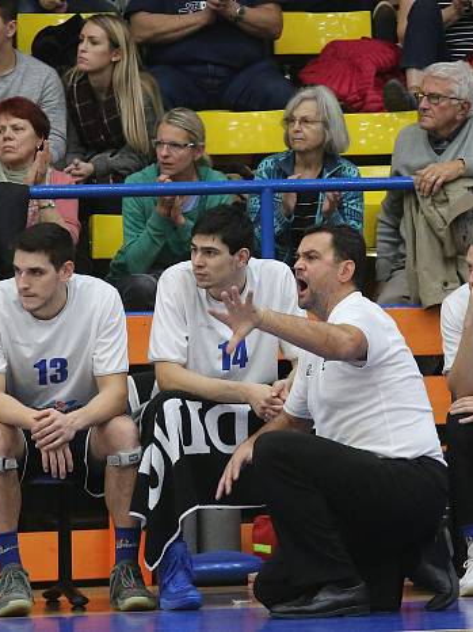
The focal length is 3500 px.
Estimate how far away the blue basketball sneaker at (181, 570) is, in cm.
1232.0
